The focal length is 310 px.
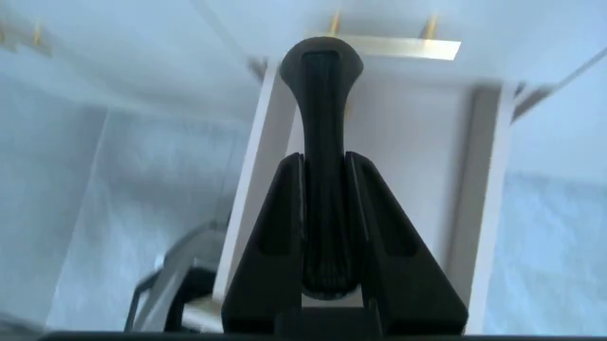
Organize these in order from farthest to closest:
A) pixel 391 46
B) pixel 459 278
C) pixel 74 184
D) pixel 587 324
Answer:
pixel 74 184, pixel 587 324, pixel 459 278, pixel 391 46

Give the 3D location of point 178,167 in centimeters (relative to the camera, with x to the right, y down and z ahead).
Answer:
(-43.1, -0.5, 108.8)

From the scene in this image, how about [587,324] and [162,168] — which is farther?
[162,168]

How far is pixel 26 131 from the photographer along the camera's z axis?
0.924m

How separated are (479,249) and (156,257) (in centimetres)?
98.4

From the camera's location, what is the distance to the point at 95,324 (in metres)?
1.082

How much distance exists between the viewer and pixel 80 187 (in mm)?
1112

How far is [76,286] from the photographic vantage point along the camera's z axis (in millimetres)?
1122

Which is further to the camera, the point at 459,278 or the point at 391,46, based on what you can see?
the point at 459,278

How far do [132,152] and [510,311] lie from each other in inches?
51.10

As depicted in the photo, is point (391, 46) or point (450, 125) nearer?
point (391, 46)

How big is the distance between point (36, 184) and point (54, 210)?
117 millimetres

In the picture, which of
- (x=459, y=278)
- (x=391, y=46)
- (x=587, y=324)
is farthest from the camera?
(x=587, y=324)

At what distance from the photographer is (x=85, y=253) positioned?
112.8 cm

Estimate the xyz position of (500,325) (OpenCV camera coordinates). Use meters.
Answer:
(0.524, 0.415, 0.815)

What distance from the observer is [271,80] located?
0.440 meters

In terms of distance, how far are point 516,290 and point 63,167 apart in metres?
1.432

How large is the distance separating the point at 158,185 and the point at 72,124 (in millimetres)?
343

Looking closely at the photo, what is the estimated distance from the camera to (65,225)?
3.616ft

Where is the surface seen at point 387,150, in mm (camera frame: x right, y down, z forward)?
(160, -35, 585)

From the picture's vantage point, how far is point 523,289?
81.8 centimetres

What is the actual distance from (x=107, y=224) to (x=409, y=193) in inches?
42.03

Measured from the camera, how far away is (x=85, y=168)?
111.4 centimetres
